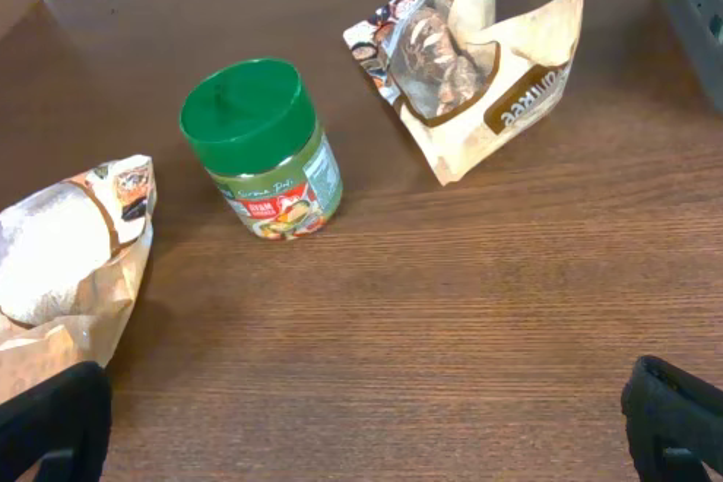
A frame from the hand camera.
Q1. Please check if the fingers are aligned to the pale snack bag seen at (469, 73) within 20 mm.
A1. no

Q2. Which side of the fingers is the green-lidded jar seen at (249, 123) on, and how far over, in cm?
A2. About 6.7 cm to the left, I think.

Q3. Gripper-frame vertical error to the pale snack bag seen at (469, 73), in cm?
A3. Move the gripper 2.4 cm up.

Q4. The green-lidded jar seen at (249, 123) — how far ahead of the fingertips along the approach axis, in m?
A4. I'd say 0.155 m.

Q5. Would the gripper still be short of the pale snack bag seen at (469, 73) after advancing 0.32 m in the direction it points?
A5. no

